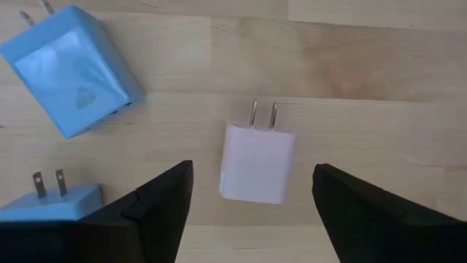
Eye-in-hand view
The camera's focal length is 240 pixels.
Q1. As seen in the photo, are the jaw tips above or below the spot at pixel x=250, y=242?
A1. above

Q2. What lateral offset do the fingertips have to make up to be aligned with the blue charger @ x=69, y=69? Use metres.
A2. 0.096 metres to the left

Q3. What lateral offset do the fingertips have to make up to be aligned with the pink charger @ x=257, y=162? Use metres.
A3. 0.004 metres to the right

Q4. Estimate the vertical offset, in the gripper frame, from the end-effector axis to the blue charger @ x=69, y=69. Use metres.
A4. 0.042 metres up

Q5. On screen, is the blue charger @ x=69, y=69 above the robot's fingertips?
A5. yes

